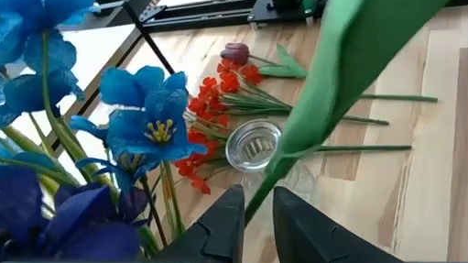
fingertip plane to the thin green flower stem at (374, 96): 28.3 cm.
the thin green flower stem at (374, 96) L/R: Right.
